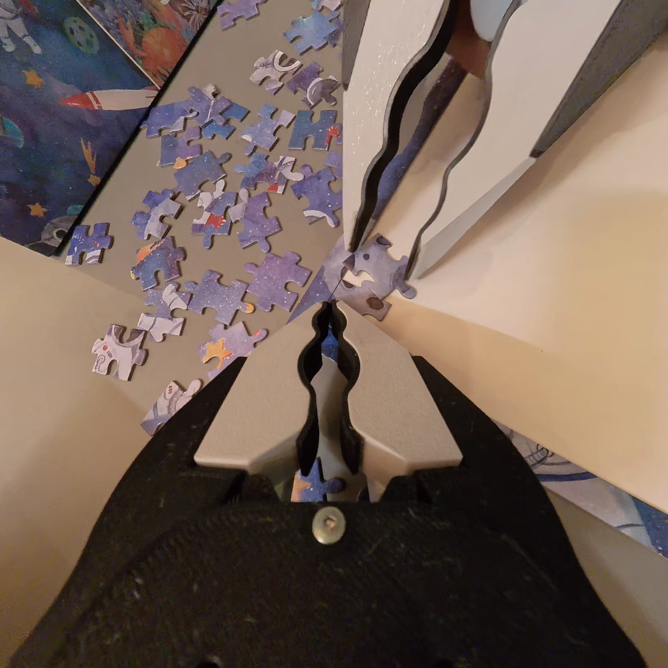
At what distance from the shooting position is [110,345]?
17.5 cm

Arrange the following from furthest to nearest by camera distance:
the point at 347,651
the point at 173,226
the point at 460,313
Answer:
the point at 173,226 > the point at 460,313 > the point at 347,651

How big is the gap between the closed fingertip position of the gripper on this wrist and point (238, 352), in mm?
60

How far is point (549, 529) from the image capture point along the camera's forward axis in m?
0.053

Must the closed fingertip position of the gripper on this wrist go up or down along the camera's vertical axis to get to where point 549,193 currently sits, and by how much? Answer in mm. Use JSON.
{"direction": "up", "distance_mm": 60}

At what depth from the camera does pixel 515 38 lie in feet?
0.272

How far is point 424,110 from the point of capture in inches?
6.82

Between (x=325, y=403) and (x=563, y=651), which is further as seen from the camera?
(x=325, y=403)

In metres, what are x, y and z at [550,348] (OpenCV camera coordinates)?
(0.102, 0.007, 0.132)

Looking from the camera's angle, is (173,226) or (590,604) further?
(173,226)

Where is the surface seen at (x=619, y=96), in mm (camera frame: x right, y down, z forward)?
(156, -130, 153)

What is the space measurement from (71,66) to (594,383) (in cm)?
34.7

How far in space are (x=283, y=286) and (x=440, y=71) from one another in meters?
0.170

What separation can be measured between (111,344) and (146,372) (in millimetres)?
31

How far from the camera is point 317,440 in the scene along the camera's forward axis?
0.121 m

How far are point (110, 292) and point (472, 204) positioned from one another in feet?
0.711

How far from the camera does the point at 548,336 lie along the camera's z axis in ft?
0.438

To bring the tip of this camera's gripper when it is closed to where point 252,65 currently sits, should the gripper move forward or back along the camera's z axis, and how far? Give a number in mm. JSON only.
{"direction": "forward", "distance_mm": 56}

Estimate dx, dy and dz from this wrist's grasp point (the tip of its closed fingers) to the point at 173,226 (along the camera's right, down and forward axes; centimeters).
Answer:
(-10.8, -5.8, 3.6)

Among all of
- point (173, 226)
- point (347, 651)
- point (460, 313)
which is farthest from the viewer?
point (173, 226)

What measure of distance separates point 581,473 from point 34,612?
0.277 metres

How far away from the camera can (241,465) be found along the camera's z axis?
0.209ft

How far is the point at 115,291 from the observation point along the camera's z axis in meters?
0.185

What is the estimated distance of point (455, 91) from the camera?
0.565ft

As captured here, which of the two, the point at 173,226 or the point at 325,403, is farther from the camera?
the point at 173,226

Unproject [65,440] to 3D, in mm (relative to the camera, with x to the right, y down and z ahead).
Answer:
(-159, 63, 166)

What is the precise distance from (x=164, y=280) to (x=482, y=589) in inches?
8.07
